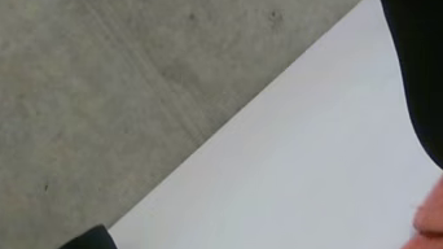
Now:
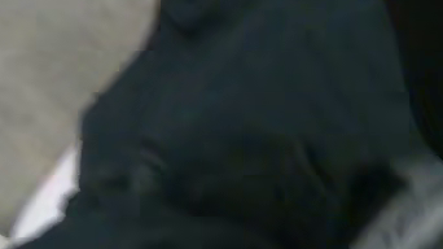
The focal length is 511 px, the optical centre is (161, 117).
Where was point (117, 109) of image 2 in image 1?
out of view
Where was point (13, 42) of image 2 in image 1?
out of view
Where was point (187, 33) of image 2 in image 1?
out of view
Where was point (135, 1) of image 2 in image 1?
out of view
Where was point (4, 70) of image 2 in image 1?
out of view
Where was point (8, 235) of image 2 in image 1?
out of view
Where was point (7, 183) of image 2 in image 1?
out of view
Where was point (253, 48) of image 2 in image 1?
out of view
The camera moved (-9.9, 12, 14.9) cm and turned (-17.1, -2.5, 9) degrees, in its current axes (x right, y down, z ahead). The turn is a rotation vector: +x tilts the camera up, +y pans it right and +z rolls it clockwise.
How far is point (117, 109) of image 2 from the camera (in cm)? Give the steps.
Match in image 1: out of view, so can't triangulate
Depth by eye ≈ 45.9 cm
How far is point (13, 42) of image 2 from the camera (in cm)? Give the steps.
Match in image 1: out of view, so can't triangulate
Depth by eye ≈ 51.5 cm
